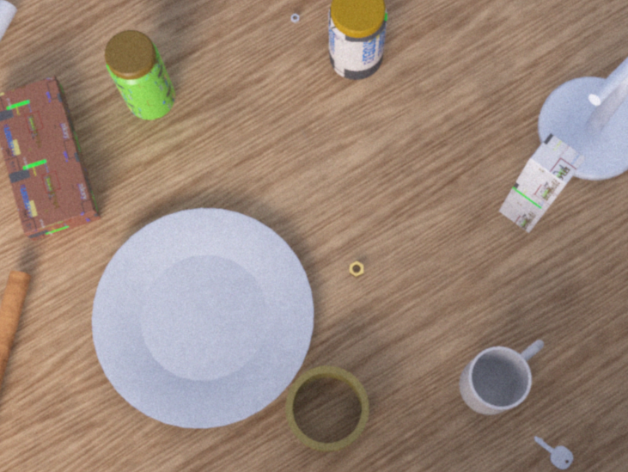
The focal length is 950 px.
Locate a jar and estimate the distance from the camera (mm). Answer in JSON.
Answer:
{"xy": [356, 31], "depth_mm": 1065}

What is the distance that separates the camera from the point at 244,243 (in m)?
1.129

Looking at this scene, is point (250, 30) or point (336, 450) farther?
point (250, 30)

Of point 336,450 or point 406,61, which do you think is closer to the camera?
point 336,450

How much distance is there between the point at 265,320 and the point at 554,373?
0.339m

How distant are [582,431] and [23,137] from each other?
29.09 inches

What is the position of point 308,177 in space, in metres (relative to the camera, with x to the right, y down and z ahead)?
(-0.006, -0.071, 1.159)

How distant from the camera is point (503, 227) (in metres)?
1.137

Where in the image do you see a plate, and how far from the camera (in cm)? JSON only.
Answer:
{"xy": [203, 318], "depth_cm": 111.5}

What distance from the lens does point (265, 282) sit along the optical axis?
1.121 meters

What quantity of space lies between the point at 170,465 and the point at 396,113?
19.68 inches

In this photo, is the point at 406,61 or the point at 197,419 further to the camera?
the point at 406,61

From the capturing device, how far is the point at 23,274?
111.3 centimetres

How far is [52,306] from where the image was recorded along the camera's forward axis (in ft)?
3.697

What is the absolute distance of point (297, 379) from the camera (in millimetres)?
1050

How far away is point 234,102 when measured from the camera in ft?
3.891

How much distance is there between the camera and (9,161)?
113.5 centimetres

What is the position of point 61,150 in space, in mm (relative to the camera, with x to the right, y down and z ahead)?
(-302, -102, 1136)

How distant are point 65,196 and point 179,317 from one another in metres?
0.197
